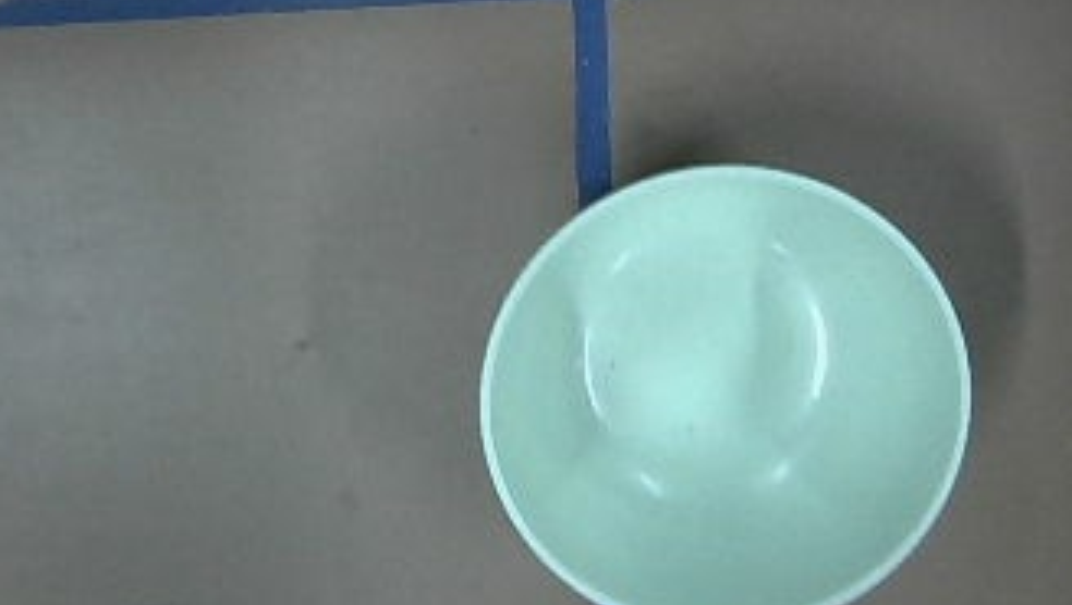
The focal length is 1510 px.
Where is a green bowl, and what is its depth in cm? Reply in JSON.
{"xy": [727, 377], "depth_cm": 46.7}
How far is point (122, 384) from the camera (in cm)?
47.1
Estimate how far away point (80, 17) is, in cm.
45.5
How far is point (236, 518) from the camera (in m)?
0.478
